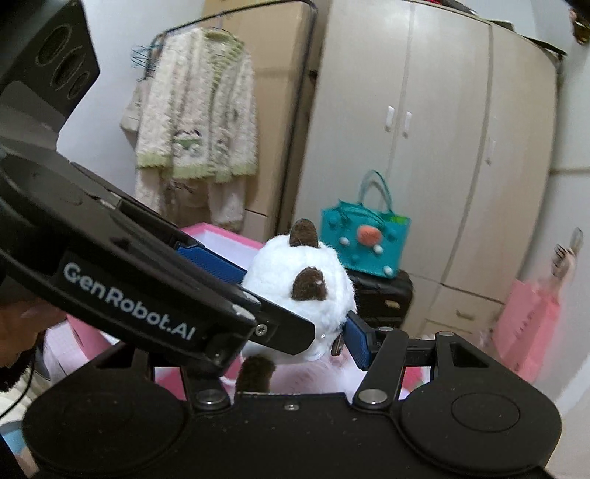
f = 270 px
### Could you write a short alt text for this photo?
A black robotic gripper holds a fluffy white and brown plush toy in a room with a wardrobe and hanging clothes.

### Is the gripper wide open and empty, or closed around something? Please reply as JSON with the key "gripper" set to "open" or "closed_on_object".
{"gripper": "closed_on_object"}

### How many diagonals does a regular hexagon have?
A regular hexagon has nine diagonals.

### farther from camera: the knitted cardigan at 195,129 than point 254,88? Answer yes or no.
no

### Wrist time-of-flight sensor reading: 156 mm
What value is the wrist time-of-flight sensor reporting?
The wrist time-of-flight sensor is reporting 156 mm.

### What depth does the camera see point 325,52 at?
915 millimeters

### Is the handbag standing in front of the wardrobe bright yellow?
No, it's teal.

